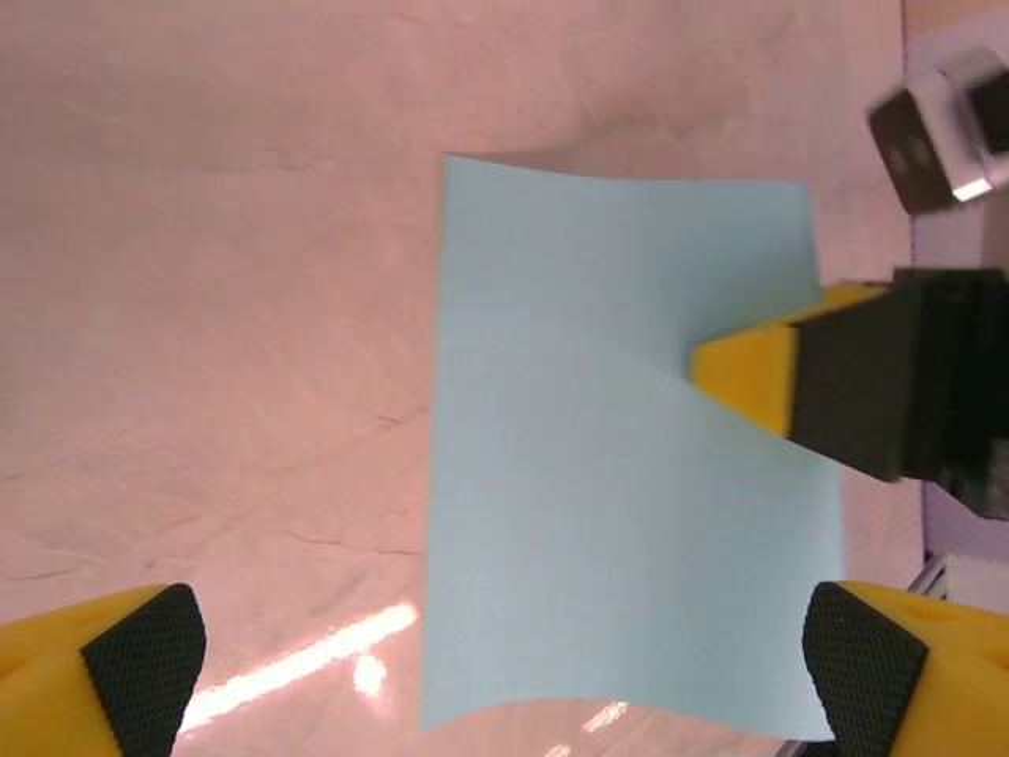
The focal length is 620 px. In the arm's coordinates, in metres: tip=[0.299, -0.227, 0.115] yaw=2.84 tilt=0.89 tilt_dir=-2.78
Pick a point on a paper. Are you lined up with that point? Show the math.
Paper: at (632, 544)
Going straight down, the gripper lands at: (244, 528)
Offset right in the image ≈ 0.126 m
Offset up in the image ≈ -0.018 m
Image right, in the arm's axes = (cos(yaw), sin(yaw)) = (cos(2.84), sin(2.84)) = (-0.955, 0.297)
Image up, in the arm's axes = (-sin(yaw), cos(yaw)) = (-0.297, -0.955)
Move = offset right · image right + offset up · image up = 0.126 · (-0.955, 0.297) + (-0.018) · (-0.297, -0.955) = (-0.115, 0.055) m
New position = tip + move = (0.299, -0.227) + (-0.115, 0.055) = (0.184, -0.172) m
Length of the move = √((-0.115)² + 0.055²) = 0.127 m
Lined up (within 0.02 m)? 0.127 ≥ 0.02, so no
